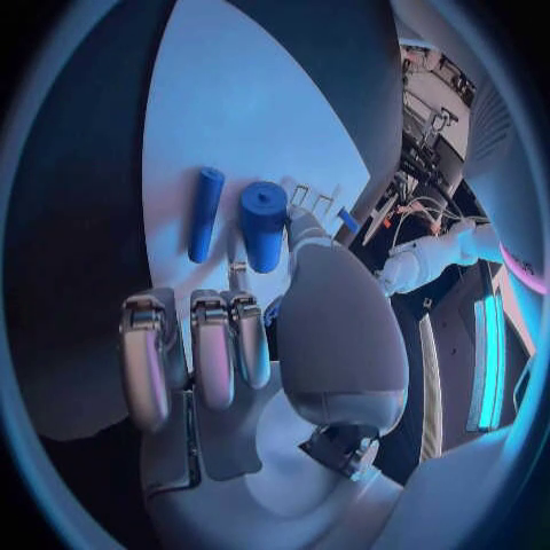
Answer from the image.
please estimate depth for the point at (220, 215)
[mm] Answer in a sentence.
The distance from the camera to the point at (220, 215) is 108 mm.

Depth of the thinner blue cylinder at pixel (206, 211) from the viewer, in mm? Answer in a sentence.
From the look of it, the thinner blue cylinder at pixel (206, 211) is 80 mm from the camera.

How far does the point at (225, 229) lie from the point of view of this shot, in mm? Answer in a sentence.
From where the picture was taken, the point at (225, 229) is about 120 mm away.

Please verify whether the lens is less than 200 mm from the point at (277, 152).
yes

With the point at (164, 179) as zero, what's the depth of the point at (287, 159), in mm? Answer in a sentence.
The additional distance from the camera to the point at (287, 159), beyond the point at (164, 179), is 51 mm.

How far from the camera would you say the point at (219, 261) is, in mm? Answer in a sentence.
Relative to the camera, the point at (219, 261) sits at a depth of 139 mm.

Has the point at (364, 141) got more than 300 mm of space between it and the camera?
no

